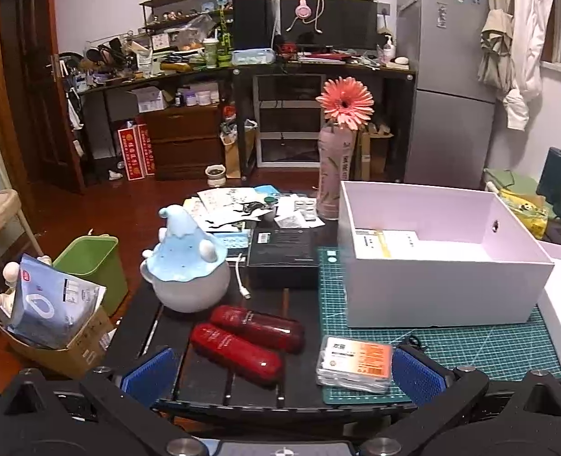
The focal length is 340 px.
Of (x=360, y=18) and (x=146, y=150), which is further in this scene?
(x=146, y=150)

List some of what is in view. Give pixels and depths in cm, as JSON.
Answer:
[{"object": "orange label", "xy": [354, 363], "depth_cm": 33.9}, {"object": "green cutting mat", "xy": [468, 342], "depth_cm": 38.4}, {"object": "blue-and-white ceramic gnome-shaped pot", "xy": [188, 270], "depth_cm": 41.0}, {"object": "black slatted table", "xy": [213, 388], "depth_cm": 34.9}]

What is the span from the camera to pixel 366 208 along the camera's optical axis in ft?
1.847

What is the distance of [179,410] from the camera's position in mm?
332

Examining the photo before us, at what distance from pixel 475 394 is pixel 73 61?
271.4cm

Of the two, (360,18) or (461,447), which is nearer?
(461,447)

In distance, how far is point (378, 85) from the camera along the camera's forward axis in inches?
83.53

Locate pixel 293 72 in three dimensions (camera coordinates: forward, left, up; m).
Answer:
(1.724, -0.067, 0.855)

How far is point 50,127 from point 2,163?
0.711m

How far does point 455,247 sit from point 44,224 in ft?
7.270

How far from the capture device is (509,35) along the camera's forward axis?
1.157 m

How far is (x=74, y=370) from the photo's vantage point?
790 mm

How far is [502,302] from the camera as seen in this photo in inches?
15.00

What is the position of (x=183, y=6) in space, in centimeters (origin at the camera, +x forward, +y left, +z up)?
(187.1, 64.6, 152.6)

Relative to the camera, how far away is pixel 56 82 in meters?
1.680

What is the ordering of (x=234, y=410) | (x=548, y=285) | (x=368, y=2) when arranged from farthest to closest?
(x=368, y=2) → (x=548, y=285) → (x=234, y=410)

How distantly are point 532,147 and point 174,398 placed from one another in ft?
6.118

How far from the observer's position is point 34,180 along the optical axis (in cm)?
246.0
